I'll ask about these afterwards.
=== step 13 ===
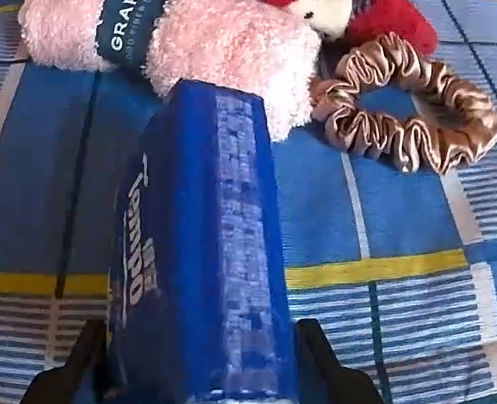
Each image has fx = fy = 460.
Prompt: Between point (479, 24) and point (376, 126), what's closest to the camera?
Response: Point (376, 126)

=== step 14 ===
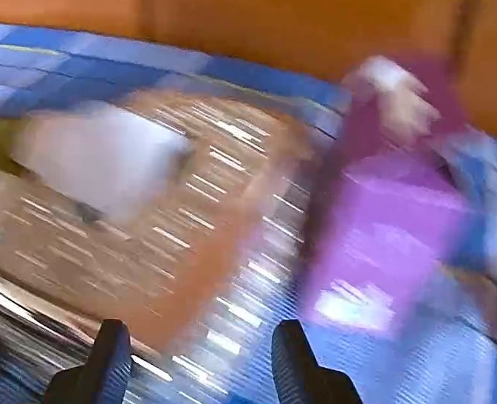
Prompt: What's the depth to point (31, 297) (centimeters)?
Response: About 15.6 cm

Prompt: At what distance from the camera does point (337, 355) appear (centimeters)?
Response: About 25.9 cm

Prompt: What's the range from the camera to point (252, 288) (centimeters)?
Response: About 20.7 cm

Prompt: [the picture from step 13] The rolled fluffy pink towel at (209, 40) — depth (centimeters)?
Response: About 14.1 cm

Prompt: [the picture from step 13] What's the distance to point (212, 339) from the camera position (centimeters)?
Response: About 7.9 cm

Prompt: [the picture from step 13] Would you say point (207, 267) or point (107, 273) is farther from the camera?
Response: Point (107, 273)

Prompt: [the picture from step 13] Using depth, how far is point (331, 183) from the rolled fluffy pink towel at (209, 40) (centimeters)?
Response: About 6.2 cm

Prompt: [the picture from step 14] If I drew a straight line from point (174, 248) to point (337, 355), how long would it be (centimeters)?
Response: About 14.1 cm

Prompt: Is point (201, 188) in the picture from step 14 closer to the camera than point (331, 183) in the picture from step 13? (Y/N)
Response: N

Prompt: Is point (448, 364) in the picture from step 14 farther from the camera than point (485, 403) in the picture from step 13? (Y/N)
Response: Y

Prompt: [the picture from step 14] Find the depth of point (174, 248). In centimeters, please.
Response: About 17.1 cm

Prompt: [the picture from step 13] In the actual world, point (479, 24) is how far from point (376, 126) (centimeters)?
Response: About 12.2 cm

